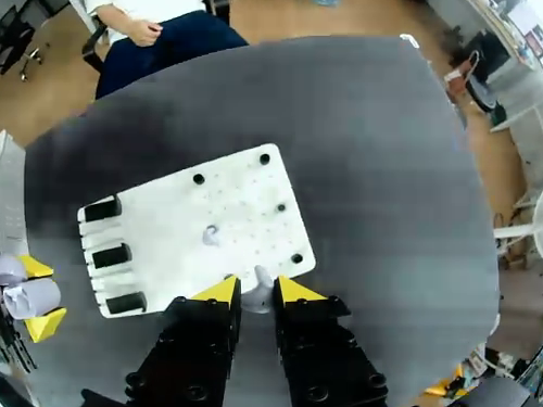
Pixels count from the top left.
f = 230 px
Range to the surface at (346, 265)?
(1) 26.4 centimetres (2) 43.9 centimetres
1
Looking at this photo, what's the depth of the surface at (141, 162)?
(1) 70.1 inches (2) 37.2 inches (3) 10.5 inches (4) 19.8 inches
3
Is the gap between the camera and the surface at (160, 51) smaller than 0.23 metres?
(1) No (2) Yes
1
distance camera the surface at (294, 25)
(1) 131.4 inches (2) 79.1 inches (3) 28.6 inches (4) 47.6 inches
4
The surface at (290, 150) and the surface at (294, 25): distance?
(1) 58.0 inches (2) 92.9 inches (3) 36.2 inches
1
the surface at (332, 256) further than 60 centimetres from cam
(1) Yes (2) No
2
